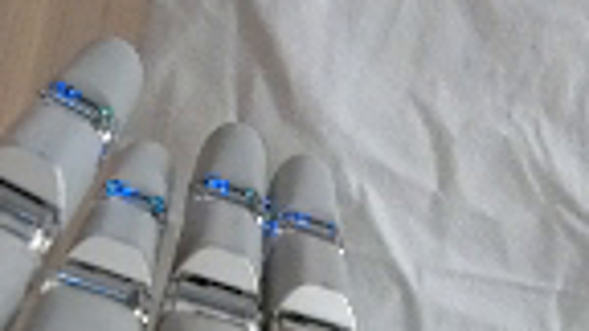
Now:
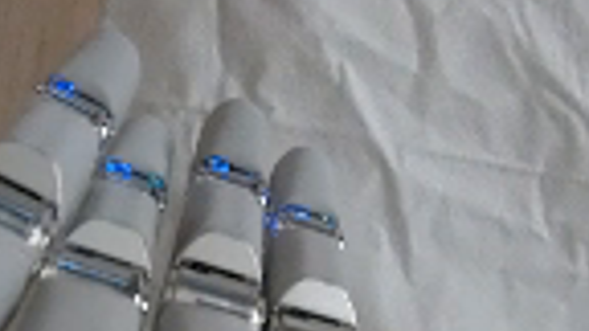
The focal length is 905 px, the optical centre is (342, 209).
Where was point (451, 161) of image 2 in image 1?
[471, 280]
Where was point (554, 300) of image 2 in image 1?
out of view
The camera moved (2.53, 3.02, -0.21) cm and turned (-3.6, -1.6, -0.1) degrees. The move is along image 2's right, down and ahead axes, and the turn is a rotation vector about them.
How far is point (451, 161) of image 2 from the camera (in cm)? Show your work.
Same point in image 1: (471, 280)
Lens distortion: small, but non-square pixels can throw off triangulation
Depth ≈ 51.5 cm
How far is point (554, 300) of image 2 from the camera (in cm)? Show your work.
Same point in image 1: out of view, so can't triangulate
Depth ≈ 52.3 cm
